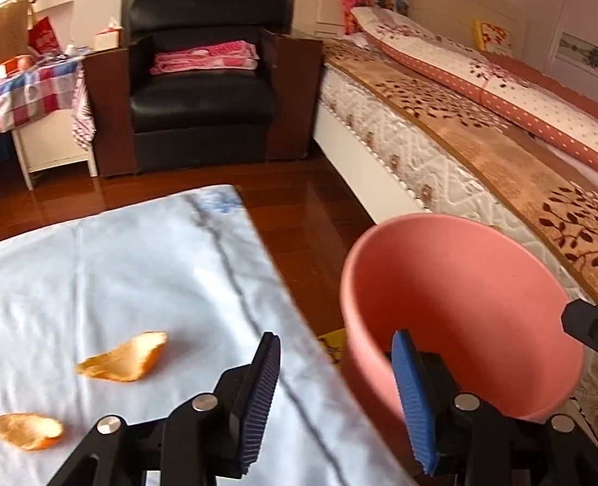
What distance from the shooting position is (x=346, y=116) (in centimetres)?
107.7

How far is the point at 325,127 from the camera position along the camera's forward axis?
125.8 cm

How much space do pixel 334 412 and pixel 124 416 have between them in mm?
141

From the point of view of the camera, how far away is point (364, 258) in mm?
275

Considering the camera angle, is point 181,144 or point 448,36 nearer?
point 181,144

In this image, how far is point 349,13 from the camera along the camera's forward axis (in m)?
1.410

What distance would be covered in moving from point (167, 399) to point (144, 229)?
0.548 feet

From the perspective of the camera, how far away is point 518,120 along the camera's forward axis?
67.1cm

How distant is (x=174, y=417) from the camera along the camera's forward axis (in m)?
0.070

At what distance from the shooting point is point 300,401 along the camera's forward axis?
0.642ft

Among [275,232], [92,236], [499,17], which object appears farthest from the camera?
[499,17]

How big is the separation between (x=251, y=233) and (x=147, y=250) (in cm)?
10.0

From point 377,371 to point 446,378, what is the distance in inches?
4.72

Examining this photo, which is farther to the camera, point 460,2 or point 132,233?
point 460,2

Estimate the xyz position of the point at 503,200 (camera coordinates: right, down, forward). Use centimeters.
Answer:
(35.7, -7.9, 50.4)

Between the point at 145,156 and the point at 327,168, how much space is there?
0.768 m

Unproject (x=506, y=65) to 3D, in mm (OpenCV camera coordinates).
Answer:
(1070, -971, 1345)

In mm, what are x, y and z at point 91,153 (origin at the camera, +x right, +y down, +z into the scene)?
(-861, -371, 1148)

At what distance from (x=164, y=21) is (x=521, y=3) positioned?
241.3 cm

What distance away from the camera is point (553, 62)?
1.969 m

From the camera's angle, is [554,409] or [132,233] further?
[132,233]

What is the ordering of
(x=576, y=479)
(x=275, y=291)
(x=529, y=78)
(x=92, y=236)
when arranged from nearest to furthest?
(x=576, y=479), (x=275, y=291), (x=92, y=236), (x=529, y=78)

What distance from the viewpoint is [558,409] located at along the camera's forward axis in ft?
0.518
